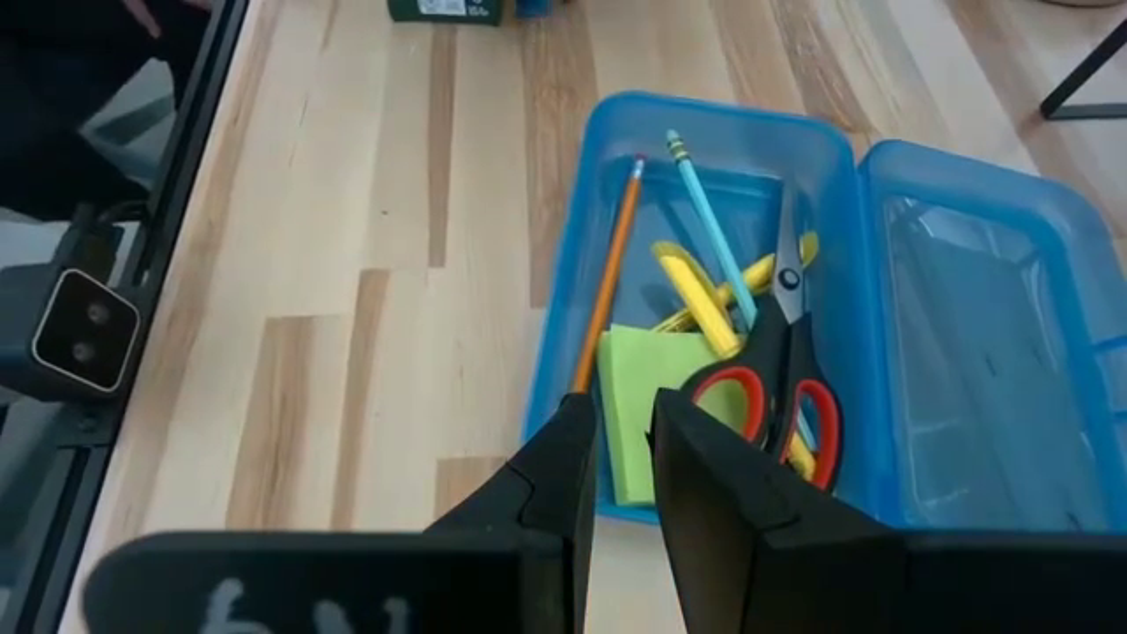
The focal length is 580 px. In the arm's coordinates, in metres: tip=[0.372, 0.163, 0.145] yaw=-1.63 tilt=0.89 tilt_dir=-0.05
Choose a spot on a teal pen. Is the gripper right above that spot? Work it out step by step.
Teal pen: at (745, 302)
Spot straight below the gripper: (601, 549)
Offset right in the image ≈ 0.072 m
Offset up in the image ≈ 0.108 m
Image right, in the arm's axes = (cos(yaw), sin(yaw)) = (cos(-1.63), sin(-1.63)) = (-0.059, -0.998)
Image up, in the arm's axes = (-sin(yaw), cos(yaw)) = (0.998, -0.059)
Move = offset right × image right + offset up × image up = 0.072 × (-0.059, -0.998) + 0.108 × (0.998, -0.059) = (0.104, -0.078) m
New position = tip + move = (0.372, 0.163) + (0.104, -0.078) = (0.476, 0.085) m
Distance to move = √(0.104² + (-0.078)²) = 0.130 m
Lined up (within 0.02 m)? 0.130 ≥ 0.02, so no
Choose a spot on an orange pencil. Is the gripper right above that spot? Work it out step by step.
Orange pencil: at (601, 314)
Spot straight below the gripper: (601, 549)
Offset right in the image ≈ 0.004 m
Offset up in the image ≈ 0.109 m
Image right, in the arm's axes = (cos(yaw), sin(yaw)) = (cos(-1.63), sin(-1.63)) = (-0.059, -0.998)
Image up, in the arm's axes = (-sin(yaw), cos(yaw)) = (0.998, -0.059)
Move = offset right × image right + offset up × image up = 0.004 × (-0.059, -0.998) + 0.109 × (0.998, -0.059) = (0.109, -0.010) m
New position = tip + move = (0.372, 0.163) + (0.109, -0.010) = (0.481, 0.153) m
Distance to move = √(0.109² + (-0.010)²) = 0.109 m
Lined up (within 0.02 m)? 0.109 ≥ 0.02, so no
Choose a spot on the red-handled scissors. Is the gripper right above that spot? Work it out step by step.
Red-handled scissors: at (772, 368)
Spot straight below the gripper: (601, 549)
Offset right in the image ≈ 0.077 m
Offset up in the image ≈ 0.072 m
Image right, in the arm's axes = (cos(yaw), sin(yaw)) = (cos(-1.63), sin(-1.63)) = (-0.059, -0.998)
Image up, in the arm's axes = (-sin(yaw), cos(yaw)) = (0.998, -0.059)
Move = offset right × image right + offset up × image up = 0.077 × (-0.059, -0.998) + 0.072 × (0.998, -0.059) = (0.067, -0.081) m
New position = tip + move = (0.372, 0.163) + (0.067, -0.081) = (0.439, 0.082) m
Distance to move = √(0.067² + (-0.081)²) = 0.105 m
Lined up (within 0.02 m)? 0.105 ≥ 0.02, so no
